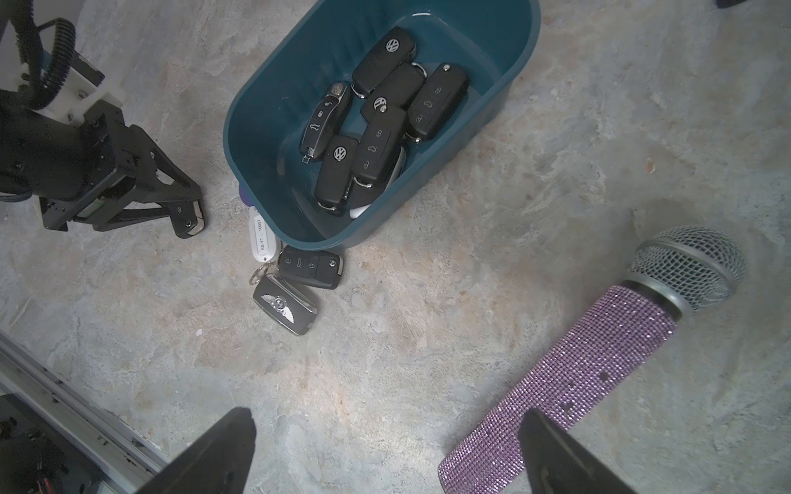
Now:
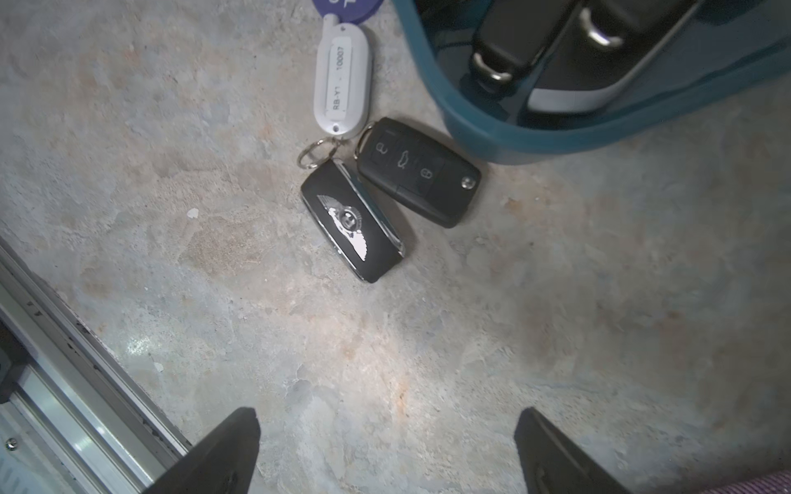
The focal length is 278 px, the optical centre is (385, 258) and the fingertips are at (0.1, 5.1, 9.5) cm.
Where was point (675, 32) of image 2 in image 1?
[397, 168]
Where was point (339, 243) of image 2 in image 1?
[279, 318]
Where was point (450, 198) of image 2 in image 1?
[326, 274]
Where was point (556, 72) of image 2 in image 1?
[357, 198]
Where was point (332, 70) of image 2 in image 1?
[256, 231]
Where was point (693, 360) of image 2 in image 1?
[483, 314]
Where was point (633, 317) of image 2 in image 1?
[444, 302]
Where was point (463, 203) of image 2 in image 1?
[334, 274]
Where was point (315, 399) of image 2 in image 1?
[291, 426]
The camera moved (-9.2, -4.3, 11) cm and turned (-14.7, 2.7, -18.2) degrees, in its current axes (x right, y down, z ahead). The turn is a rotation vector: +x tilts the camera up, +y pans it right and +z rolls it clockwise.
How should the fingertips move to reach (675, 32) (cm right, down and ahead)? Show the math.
In image 1: (397, 168)
Lens distortion: small
Without the rotation = (397, 168) rotated by (14.7, -2.7, 18.2) degrees = (428, 89)
Parallax in x = 428 − 675 = -247 px
Pixels from centre = 428 − 385 = 43 px
Depth = (focal length × move right − pixels from centre × move ahead) / parallax = (278 × (-9.2) − 43 × 11) / (-247) = (-2557.6 − 473) / (-247) = -3030.6 / (-247) = 12.3 cm
Right of the camera ≈ 12.9 cm
Down from the camera ≈ -9.4 cm
From the fingertips = (right, down, depth) − fingertips = (12.9, -9.4, 12.3) − (0.1, 5.1, 9.5) = (12.8, -14.5, 2.8) cm
Would closing now pinch that exact spot? no
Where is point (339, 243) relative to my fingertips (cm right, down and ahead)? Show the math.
In image 1: (279, 318)
Lens distortion: small
Without the rotation = (279, 318) rotated by (14.7, -2.7, 18.2) degrees = (262, 209)
Parallax in x = 262 − 339 = -77 px
Pixels from centre = 262 − 385 = -123 px
Depth = (focal length × move right − pixels from centre × move ahead) / parallax = (278 × (-9.2) − (-123) × 11) / (-77) = (-2557.6 − (-1353)) / (-77) = -1204.6 / (-77) = 15.6 cm
Right of the camera = (x − centre x) × depth / focal length = (339 − 385) × 15.6 / 278 = -2.6 cm
Down from the camera = (y − centre y) × depth / focal length = (243 − 258) × 15.6 / 278 = -0.8 cm
From the fingertips = (right, down, depth) − fingertips = (-2.6, -0.8, 15.6) − (0.1, 5.1, 9.5) = (-2.7, -5.9, 6.1) cm
Would closing now pinch that exact spot? no
